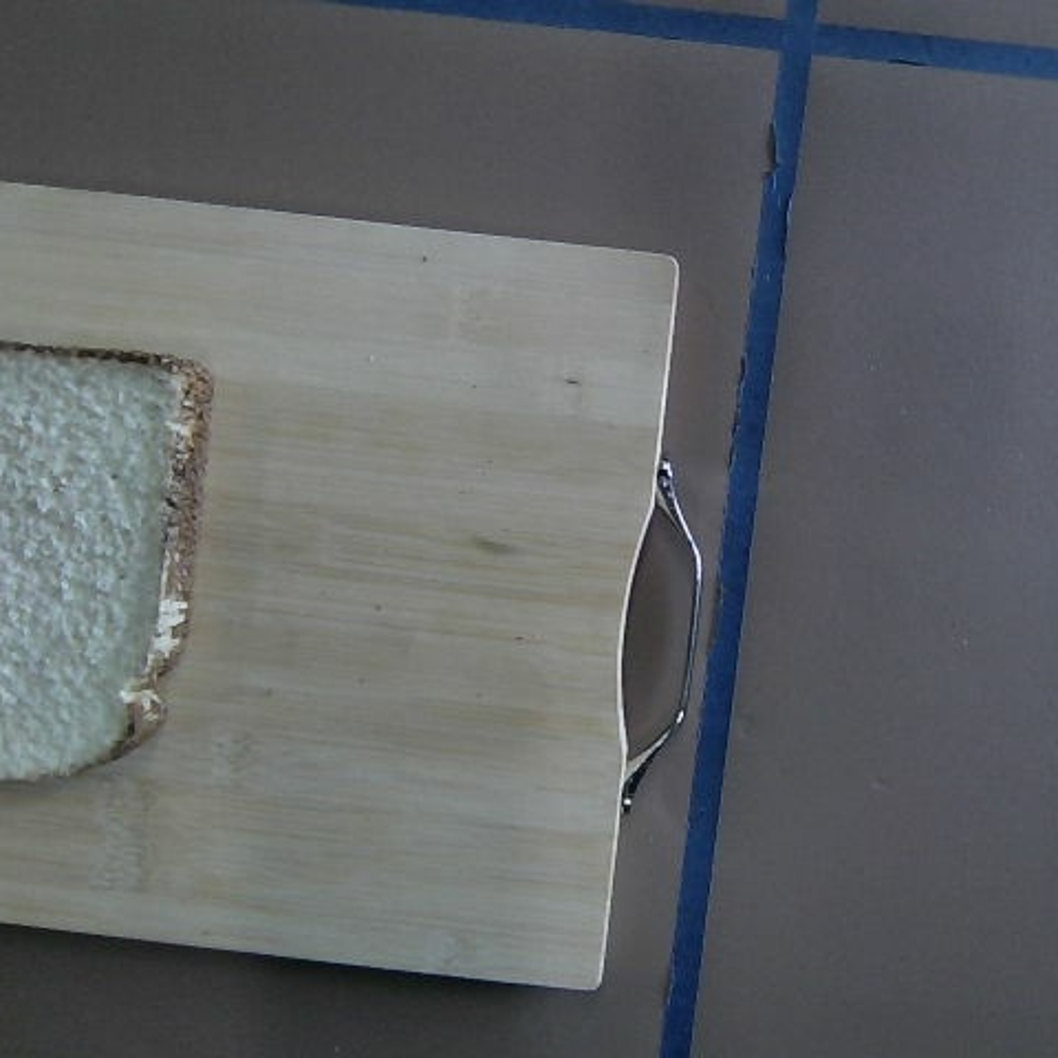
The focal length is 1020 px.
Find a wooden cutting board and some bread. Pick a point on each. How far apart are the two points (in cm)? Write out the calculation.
Wooden cutting board: at (375, 783), depth ≈ 34.2 cm
Bread: at (76, 446), depth ≈ 33.3 cm
Gap across the image ≈ 14.8 cm
Depth gap = 34.2 − 33.3 = 0.9 cm
Distance = √(gap across the image² + depth gap²) = √(14.8² + 0.9²) = 14.8 cm
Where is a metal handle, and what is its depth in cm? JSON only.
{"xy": [668, 505], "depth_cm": 34.7}
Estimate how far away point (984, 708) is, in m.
0.351
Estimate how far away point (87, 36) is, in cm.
34.5
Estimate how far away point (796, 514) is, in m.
0.349
